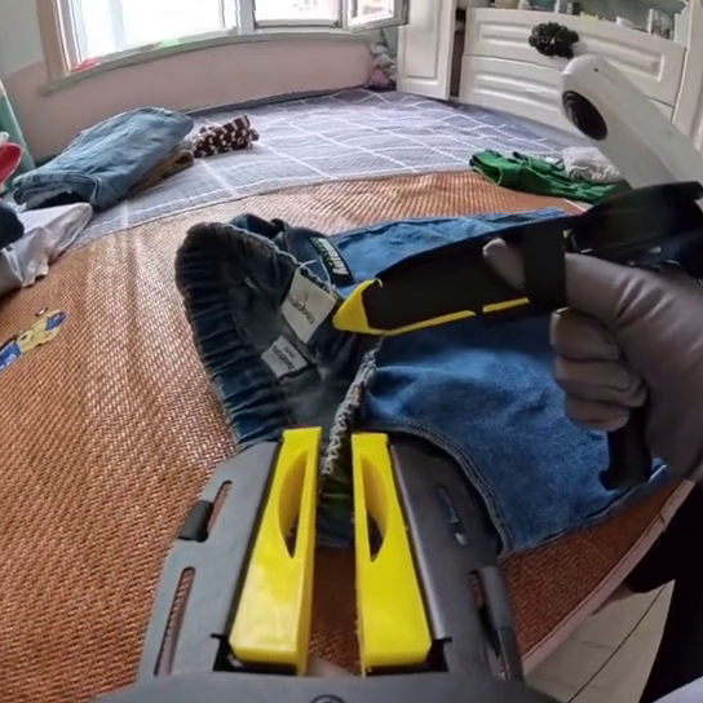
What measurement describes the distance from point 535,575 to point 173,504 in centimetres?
26.5

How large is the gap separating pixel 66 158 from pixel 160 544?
110.3 centimetres

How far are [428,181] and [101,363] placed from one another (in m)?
0.796

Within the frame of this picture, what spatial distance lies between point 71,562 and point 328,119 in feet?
6.134

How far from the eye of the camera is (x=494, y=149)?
128.5 centimetres

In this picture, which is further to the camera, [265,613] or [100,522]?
[100,522]

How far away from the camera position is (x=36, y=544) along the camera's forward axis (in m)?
0.179

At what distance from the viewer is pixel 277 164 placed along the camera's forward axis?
931 mm

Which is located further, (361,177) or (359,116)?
(359,116)

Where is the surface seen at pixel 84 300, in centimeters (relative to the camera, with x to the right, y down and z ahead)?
(-36.8, -9.0, 43.2)

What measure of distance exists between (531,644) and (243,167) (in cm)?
109.4

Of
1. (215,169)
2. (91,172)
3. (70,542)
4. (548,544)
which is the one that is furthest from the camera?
(215,169)

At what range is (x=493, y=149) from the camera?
50.53 inches

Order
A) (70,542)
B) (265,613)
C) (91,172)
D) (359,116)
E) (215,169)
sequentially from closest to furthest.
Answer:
(265,613) → (70,542) → (91,172) → (215,169) → (359,116)

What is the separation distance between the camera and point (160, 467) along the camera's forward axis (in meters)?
0.242

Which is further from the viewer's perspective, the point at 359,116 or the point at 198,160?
the point at 359,116

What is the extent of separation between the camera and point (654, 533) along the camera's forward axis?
9.02 inches

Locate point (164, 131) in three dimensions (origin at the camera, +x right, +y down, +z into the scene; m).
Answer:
(-0.484, -0.625, 0.837)

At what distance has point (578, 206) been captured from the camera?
33.11 inches

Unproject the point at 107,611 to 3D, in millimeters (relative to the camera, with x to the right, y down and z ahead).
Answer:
(-153, 153, 153)

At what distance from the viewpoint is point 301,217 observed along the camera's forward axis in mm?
625

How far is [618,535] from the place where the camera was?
22.9 centimetres

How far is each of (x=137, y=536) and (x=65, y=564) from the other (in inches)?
2.41
